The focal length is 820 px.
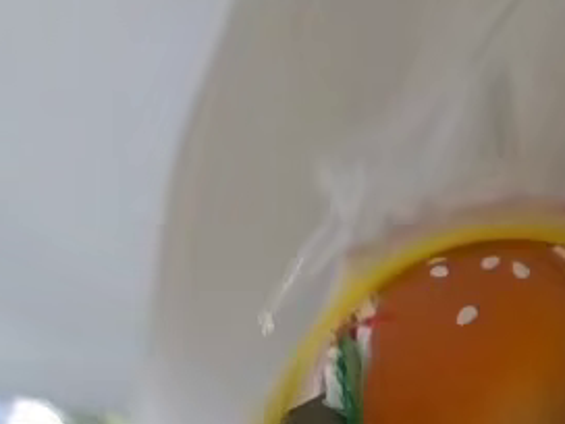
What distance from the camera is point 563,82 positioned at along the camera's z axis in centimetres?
15.2

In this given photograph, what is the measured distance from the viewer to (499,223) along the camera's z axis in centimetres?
8.8

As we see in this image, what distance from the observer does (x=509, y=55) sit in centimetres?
17.7

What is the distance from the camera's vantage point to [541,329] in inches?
2.86

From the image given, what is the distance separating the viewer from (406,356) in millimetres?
74

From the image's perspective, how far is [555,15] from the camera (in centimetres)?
16.5
